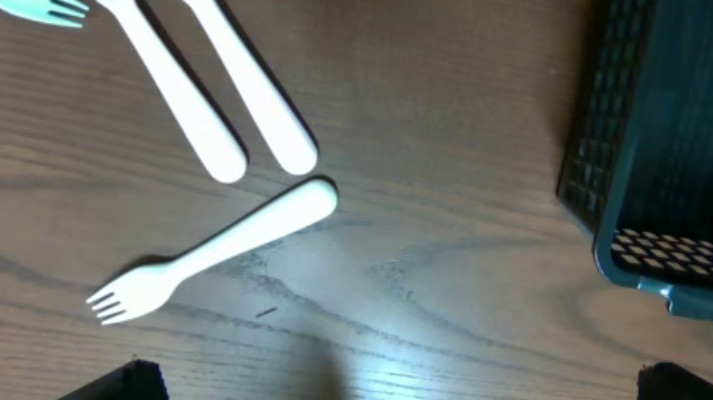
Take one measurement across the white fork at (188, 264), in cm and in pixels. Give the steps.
Real size ≈ 16.0 cm
Edge pixels: (96, 315), (331, 187)
Size in pixels = √((331 - 96)² + (315 - 187)²) = 268 px
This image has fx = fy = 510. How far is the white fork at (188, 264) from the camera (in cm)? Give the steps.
Depth = focal length · real size / size in pixels = 510 · 16.0 / 268 = 30.4 cm
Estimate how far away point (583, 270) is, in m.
0.315
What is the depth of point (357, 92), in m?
0.281
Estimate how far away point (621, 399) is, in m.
0.338
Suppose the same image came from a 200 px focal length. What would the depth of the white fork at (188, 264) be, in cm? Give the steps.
Depth = focal length · real size / size in pixels = 200 · 16.0 / 268 = 11.9 cm
